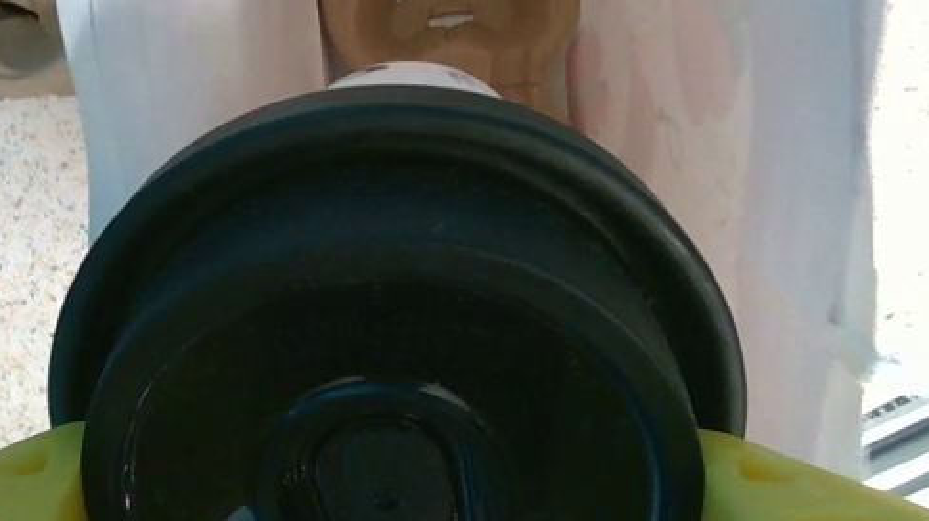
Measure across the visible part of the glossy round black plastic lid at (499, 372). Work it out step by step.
Actual size ≈ 8.8 cm
Edges: (54, 372), (740, 372)
Apparent size = 740 - 54 = 686 px
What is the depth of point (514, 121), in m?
0.088
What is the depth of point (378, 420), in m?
0.084
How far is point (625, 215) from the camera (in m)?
0.090
